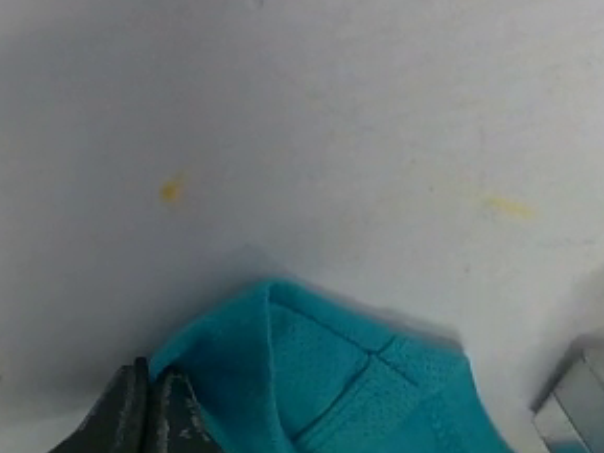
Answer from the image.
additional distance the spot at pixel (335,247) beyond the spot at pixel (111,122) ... 3 cm.
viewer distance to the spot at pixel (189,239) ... 14 cm.
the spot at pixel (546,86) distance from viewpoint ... 16 cm.
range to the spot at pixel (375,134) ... 15 cm.
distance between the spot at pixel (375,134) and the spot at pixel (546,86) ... 4 cm.
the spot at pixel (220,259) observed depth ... 14 cm.
